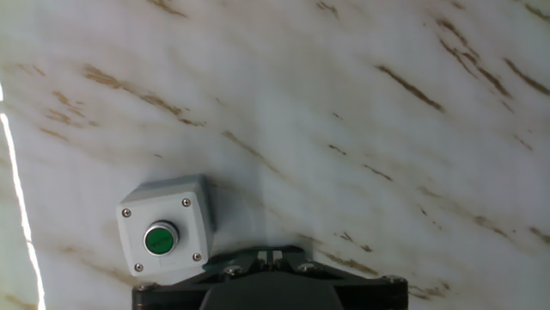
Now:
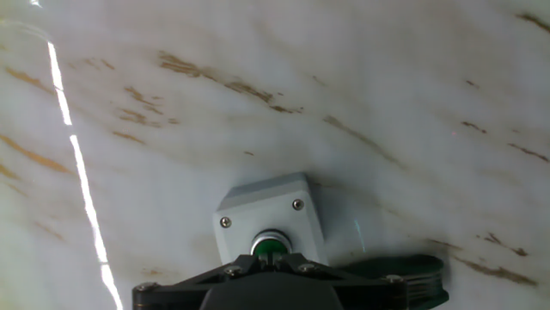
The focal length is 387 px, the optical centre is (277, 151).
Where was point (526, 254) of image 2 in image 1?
[370, 250]
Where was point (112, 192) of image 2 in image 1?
[35, 179]
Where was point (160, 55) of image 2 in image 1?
[85, 67]
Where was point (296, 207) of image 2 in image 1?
[185, 204]
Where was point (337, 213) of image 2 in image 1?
[228, 209]
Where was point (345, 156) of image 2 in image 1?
[237, 164]
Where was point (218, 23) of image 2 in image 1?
[138, 46]
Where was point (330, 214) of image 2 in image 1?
[222, 210]
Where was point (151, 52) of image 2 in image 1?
[78, 64]
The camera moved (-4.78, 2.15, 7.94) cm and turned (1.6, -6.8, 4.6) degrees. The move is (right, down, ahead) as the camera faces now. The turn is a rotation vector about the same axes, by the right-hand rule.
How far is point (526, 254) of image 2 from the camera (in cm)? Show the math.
Same point in image 1: (370, 250)
Lens distortion: small
Without the rotation = (370, 250) rotated by (-1.6, 6.8, -4.6) degrees = (430, 256)
Disparity in x = 430 - 526 = -96 px
Pixels from centre = 430 - 277 = 153 px
Depth = (focal length · move right - pixels from centre · move ahead) / disparity = (387 · (-4.78) - 153 · 7.94) / (-96) = (-1849.86 - 1214.82) / (-96) = -3064.68 / (-96) = 31.9 cm
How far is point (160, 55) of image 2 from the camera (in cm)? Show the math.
Same point in image 1: (85, 67)
Lens distortion: small
Without the rotation = (85, 67) rotated by (-1.6, 6.8, -4.6) degrees = (135, 95)
Disparity in y = 95 - 55 = 40 px
Pixels from centre = 95 - 151 = -56 px
Depth = (focal length · move down - pixels from centre · move ahead) / disparity = (387 · 2.15 - (-56) · 7.94) / 40 = (832.05 - (-444.64)) / 40 = 1276.69 / 40 = 31.9 cm
